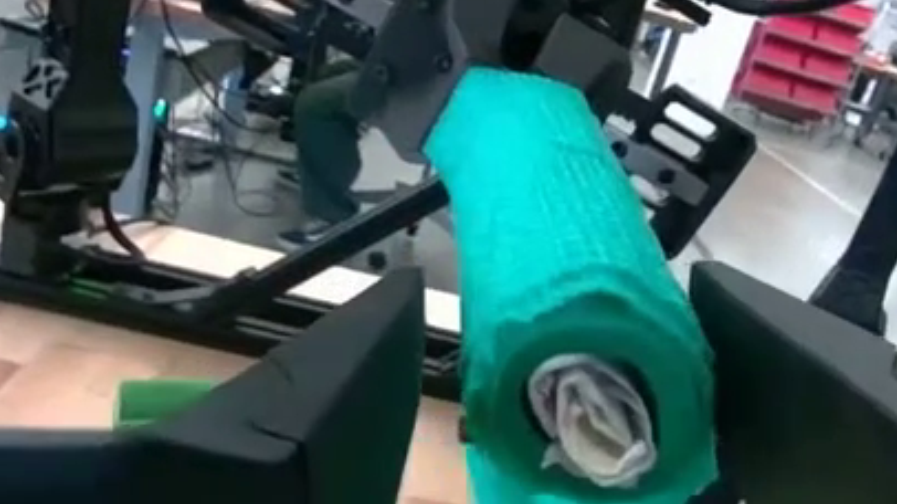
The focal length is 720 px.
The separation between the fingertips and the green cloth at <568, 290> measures 1 in.
